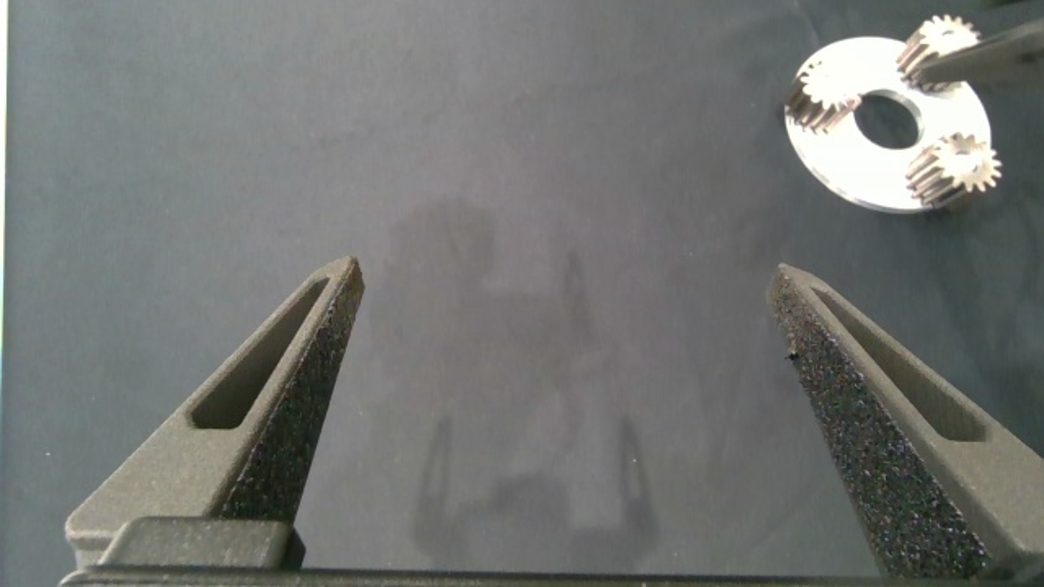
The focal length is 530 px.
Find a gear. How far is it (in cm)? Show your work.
Location: (955, 170)
Edges: (943, 137), (962, 195)
Size in pixels = sqrt((962 - 943)^2 + (195 - 137)^2) = 61 px
Physical size: about 3.7 cm
Depth = focal length * physical size / size in pixels = 530 * 3.7 / 61 = 32.1 cm
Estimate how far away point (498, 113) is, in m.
0.357
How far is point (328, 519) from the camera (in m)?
0.285
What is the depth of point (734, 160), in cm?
34.9
